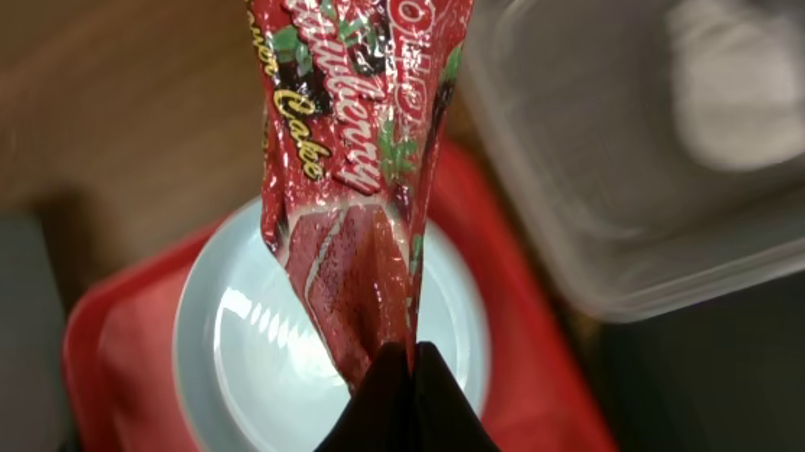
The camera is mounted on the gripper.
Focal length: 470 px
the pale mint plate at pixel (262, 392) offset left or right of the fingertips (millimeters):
88 left
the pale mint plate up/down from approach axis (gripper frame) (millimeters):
156 down
